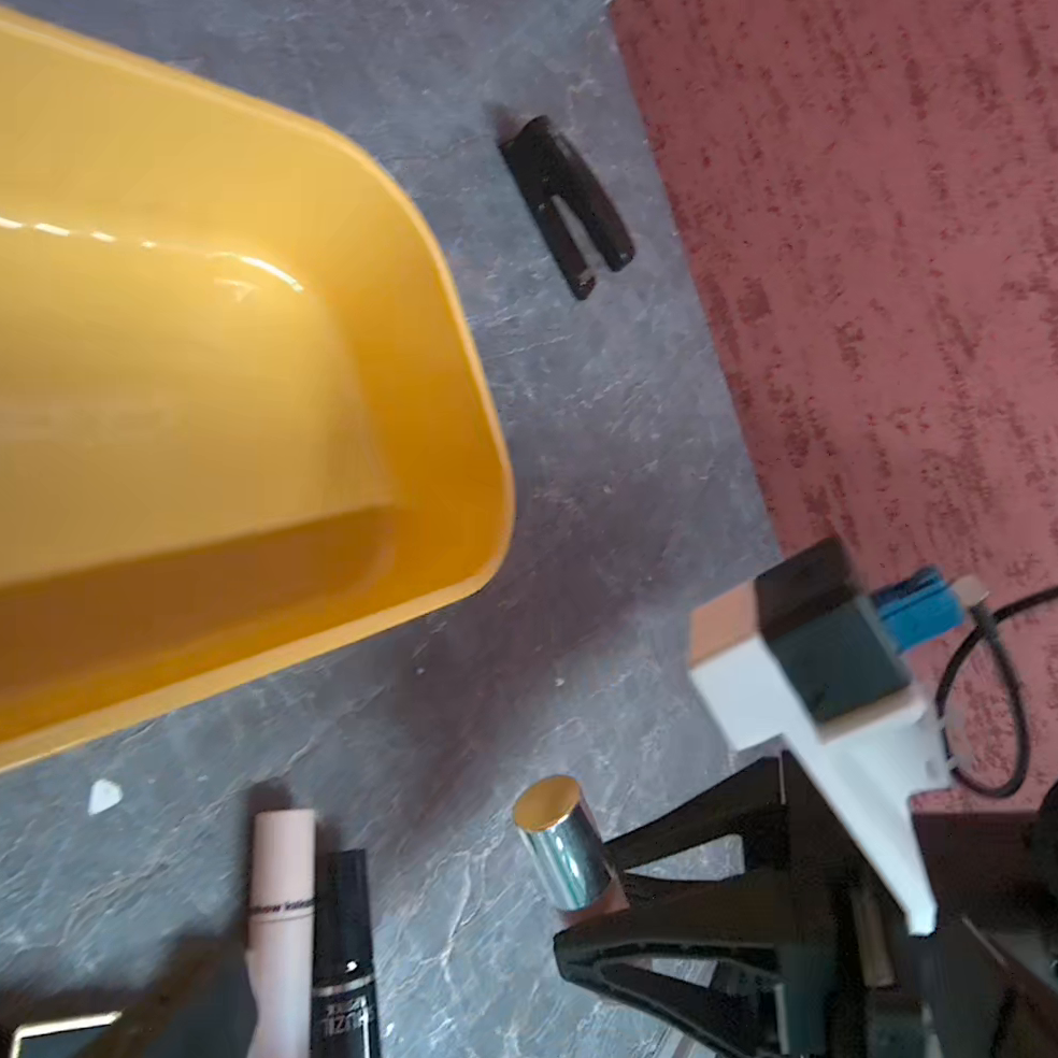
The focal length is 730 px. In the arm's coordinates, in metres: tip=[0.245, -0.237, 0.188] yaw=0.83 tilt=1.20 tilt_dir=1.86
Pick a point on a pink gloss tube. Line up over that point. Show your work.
Pink gloss tube: pixel (282, 838)
Going straight down, the gripper lands at: (60, 964)
Error right in the picture ~ 0.049 m
Error up in the picture ~ 0.034 m
Picture right, in the arm's axes = (cos(yaw), sin(yaw)) = (cos(0.83), sin(0.83)) = (0.675, 0.738)
Picture up, in the arm's axes = (-sin(yaw), cos(yaw)) = (-0.738, 0.675)
Move = error right * picture right + error up * picture up = 0.049 * (0.675, 0.738) + 0.034 * (-0.738, 0.675) = (0.008, 0.059) m
Target = tip + move = (0.245, -0.237) + (0.008, 0.059) = (0.253, -0.178) m
Length of the move = sqrt(0.008**2 + 0.059**2) = 0.060 m
Already lined up (within 0.02 m)? 0.060 >= 0.02, so no
